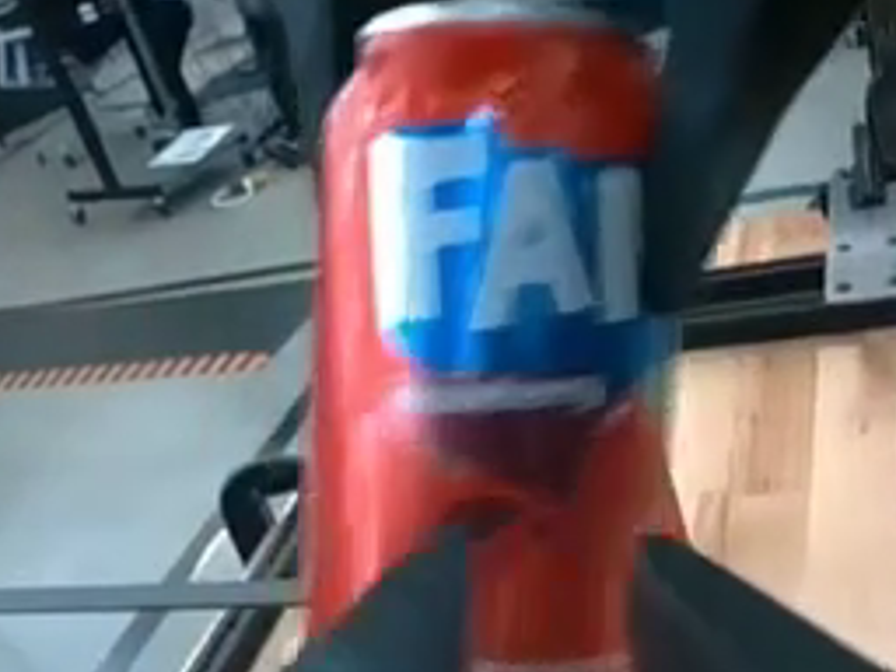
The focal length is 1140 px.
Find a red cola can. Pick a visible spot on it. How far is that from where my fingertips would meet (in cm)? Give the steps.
Where the fingertips would meet: at (553, 580), depth ≈ 11.0 cm
Red cola can: at (488, 337), depth ≈ 17.5 cm
Ahead = object depth − fingertip depth = 17.5 − 11.0 = 6.5 cm
Right of the fingertips ≈ -0.4 cm
Down from the fingertips ≈ -2.6 cm
Straight-line distance = √(ahead² + right² + down²) = √(6.5² + (-0.4)² + (-2.6)²) = 7.0 cm
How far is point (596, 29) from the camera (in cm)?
17.9
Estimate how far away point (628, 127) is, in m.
0.18
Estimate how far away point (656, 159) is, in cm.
18.0
